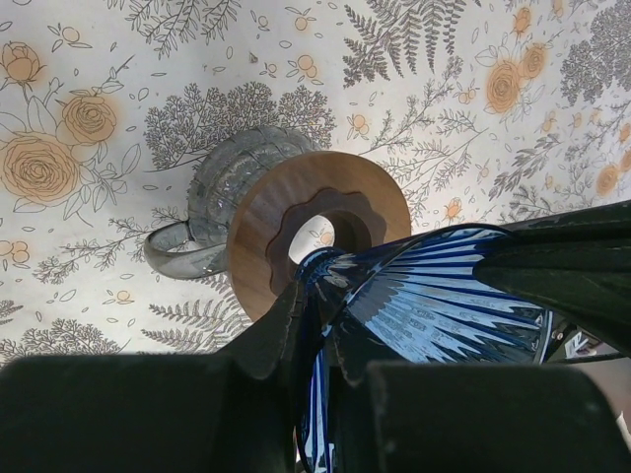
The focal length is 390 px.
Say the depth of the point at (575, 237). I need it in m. 0.104
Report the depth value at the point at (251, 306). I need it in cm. 18.2
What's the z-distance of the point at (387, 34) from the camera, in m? 0.286
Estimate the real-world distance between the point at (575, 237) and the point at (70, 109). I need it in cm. 25.1
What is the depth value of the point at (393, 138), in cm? 31.4
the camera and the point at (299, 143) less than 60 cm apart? yes
